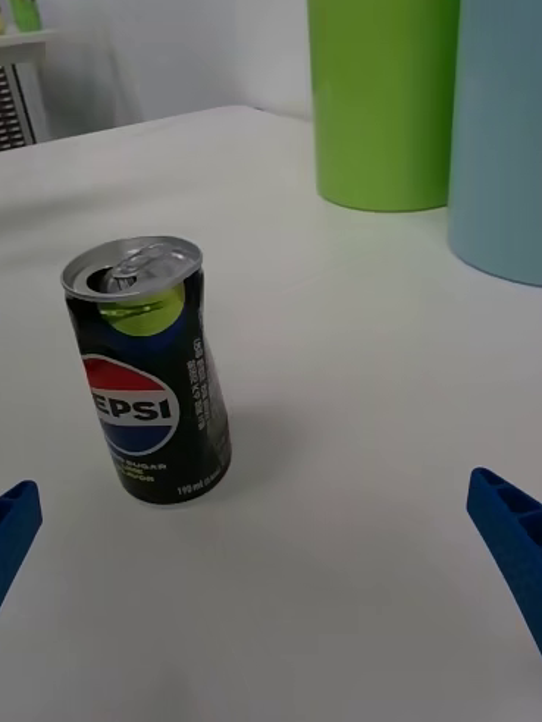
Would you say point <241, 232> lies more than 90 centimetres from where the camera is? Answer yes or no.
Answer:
no
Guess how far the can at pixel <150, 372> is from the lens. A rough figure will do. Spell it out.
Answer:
twenty-one centimetres
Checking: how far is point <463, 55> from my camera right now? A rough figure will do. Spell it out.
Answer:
thirty-six centimetres
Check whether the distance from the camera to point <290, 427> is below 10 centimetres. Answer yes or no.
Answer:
no
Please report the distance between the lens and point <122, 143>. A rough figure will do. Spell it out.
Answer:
eighty-one centimetres
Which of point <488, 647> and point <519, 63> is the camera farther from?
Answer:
point <519, 63>
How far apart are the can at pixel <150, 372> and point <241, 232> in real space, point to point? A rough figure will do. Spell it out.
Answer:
thirty-one centimetres
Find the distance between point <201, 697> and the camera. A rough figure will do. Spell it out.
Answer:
eighteen centimetres
